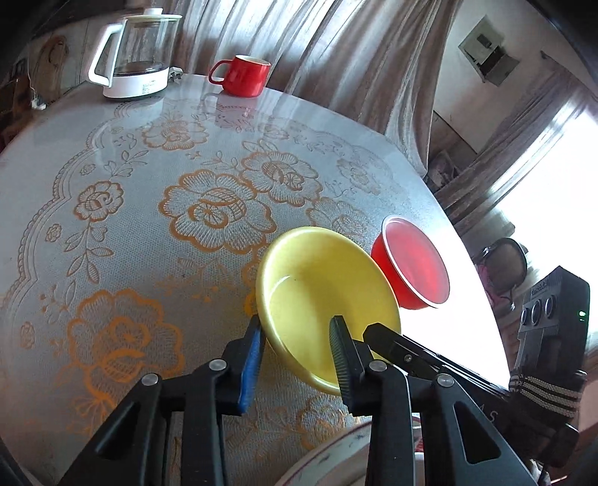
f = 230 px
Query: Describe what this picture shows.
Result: Black gripper fingers are at a yellow bowl above a table with a floral pattern, with a red bowl, a red mug, a clear jug-like appliance and curtains farther back.
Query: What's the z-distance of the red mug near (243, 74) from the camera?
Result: 13.0 inches.
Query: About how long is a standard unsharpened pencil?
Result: A standard unsharpened pencil is about 19 centimetres long.
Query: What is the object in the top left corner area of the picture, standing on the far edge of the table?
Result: It is a clear jug-like appliance with a white handle and a white base.
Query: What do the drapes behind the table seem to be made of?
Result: Shiny fabric
